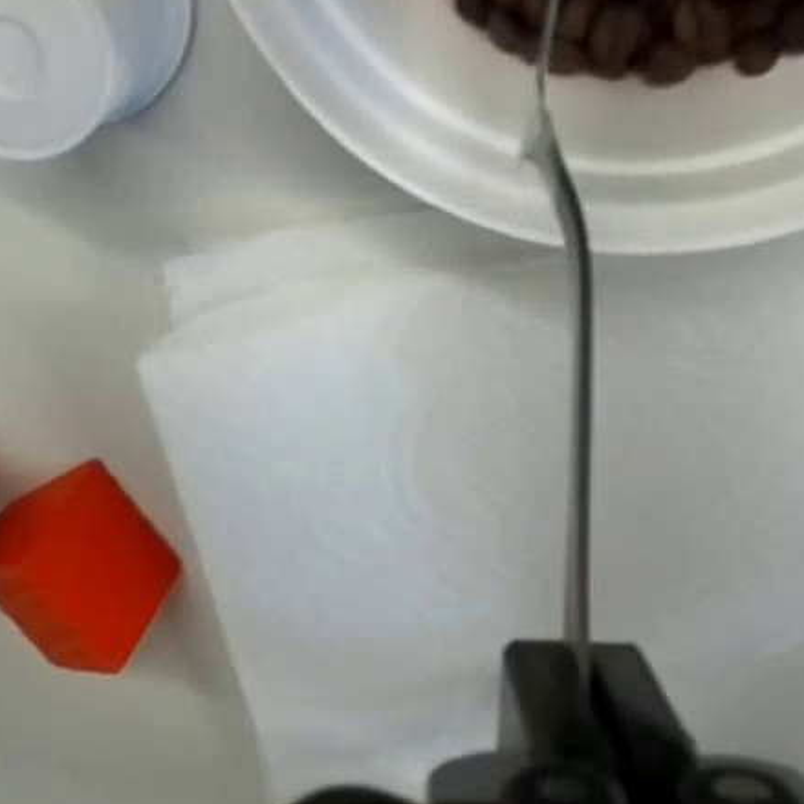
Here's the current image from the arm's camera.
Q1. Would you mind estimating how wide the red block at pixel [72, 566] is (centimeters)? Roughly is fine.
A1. Close to 5 centimeters.

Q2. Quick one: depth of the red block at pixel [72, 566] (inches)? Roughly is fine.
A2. 13 inches or so.

